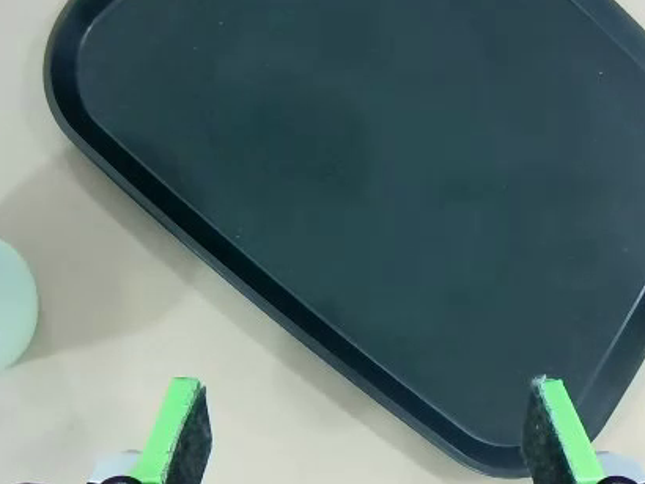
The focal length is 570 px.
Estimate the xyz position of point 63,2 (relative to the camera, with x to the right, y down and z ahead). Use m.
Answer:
(-0.141, -0.126, 0.263)

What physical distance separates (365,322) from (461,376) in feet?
0.18

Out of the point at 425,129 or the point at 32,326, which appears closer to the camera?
the point at 32,326

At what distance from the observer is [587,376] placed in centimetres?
27.2

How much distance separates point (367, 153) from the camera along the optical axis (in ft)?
0.89

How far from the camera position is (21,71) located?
257 millimetres

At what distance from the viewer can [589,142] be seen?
0.29m

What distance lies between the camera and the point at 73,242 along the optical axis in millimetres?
252

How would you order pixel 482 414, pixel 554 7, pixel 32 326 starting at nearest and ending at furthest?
pixel 32 326 < pixel 482 414 < pixel 554 7

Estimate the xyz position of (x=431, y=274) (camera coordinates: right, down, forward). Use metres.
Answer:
(0.052, 0.016, 0.268)

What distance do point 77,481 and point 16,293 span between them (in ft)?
0.32

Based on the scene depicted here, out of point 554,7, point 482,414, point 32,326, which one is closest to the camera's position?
point 32,326

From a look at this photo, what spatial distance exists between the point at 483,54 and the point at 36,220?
245 millimetres

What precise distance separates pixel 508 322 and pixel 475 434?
0.06 meters

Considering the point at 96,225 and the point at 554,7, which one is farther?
the point at 554,7

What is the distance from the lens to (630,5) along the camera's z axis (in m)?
0.31

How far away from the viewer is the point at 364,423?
26.0cm

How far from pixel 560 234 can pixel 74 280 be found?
24.4 cm

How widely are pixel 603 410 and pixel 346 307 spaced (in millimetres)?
145

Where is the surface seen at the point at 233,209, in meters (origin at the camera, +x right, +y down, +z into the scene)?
(-0.041, -0.015, 0.261)

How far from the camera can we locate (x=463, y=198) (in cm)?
27.5

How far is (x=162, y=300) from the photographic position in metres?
0.26
